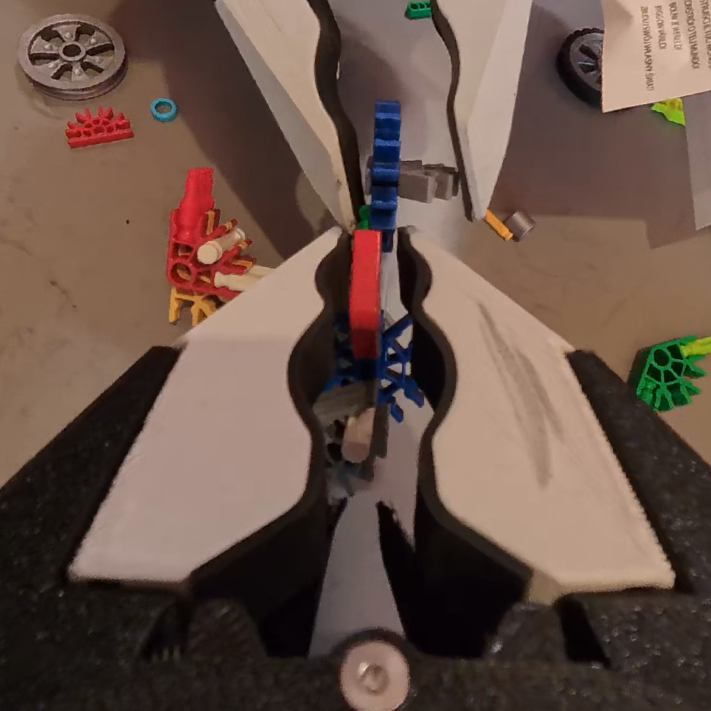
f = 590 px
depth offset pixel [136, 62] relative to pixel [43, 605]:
169 millimetres
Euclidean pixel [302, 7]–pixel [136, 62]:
137 millimetres
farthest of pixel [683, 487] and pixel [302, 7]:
pixel [302, 7]
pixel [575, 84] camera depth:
258 millimetres
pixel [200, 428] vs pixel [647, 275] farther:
pixel [647, 275]
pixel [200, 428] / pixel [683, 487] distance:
62 millimetres
